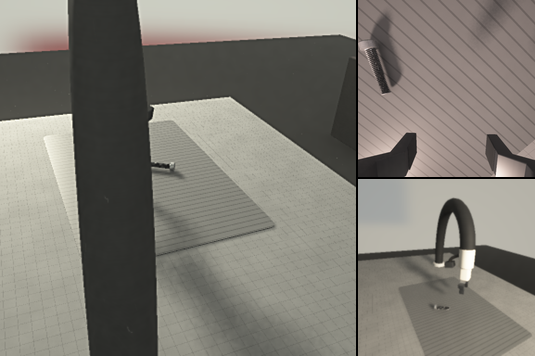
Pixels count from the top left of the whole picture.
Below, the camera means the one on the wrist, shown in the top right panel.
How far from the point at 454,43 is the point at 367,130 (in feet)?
0.554

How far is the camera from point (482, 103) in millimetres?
153

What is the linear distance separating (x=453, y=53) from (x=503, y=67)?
0.064 metres

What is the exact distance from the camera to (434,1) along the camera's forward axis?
0.443ft

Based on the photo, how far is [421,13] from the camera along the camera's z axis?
0.139 metres

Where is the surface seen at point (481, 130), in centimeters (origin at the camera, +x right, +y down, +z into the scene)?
(4.8, 5.7, 16.0)

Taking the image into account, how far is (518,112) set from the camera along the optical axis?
0.497 feet

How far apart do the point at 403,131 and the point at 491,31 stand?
0.568 ft

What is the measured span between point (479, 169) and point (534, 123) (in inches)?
4.00

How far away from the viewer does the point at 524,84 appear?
0.473ft

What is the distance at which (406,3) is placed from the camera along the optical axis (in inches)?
5.43

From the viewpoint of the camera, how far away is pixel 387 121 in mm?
169

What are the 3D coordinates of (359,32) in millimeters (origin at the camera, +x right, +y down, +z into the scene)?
(-105, -68, 149)

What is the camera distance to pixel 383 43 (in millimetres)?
149
